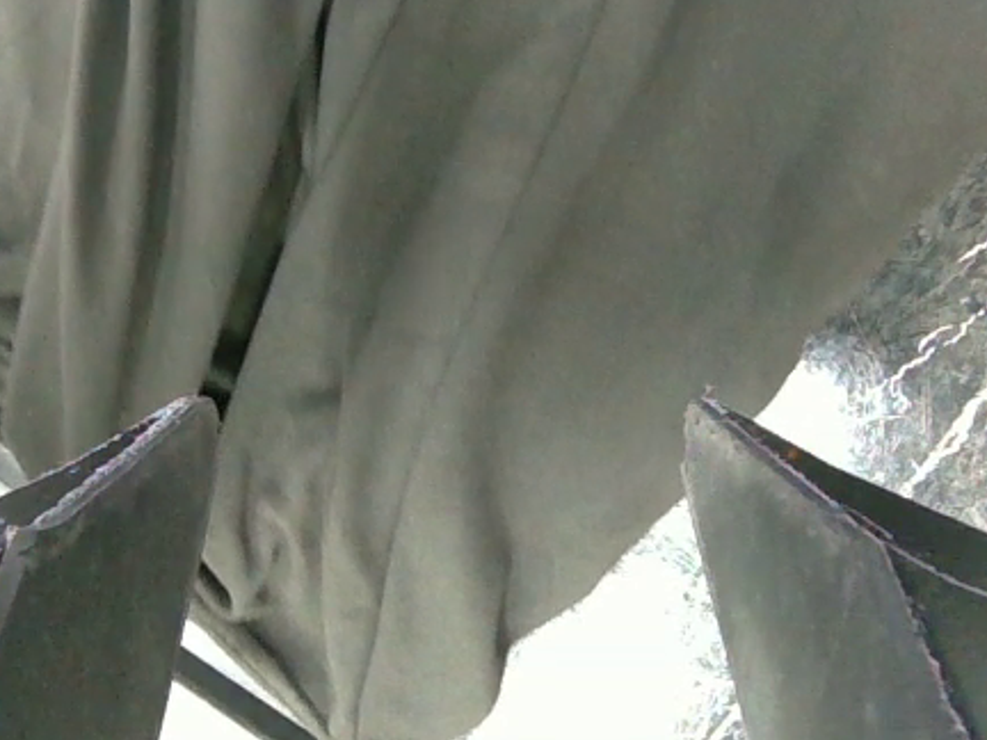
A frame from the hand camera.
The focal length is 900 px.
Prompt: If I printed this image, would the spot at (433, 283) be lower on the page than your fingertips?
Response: No

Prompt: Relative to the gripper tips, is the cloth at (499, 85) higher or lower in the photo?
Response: Higher

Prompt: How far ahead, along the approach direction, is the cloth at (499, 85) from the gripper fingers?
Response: 64 millimeters

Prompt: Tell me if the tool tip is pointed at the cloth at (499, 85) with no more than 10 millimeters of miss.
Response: No

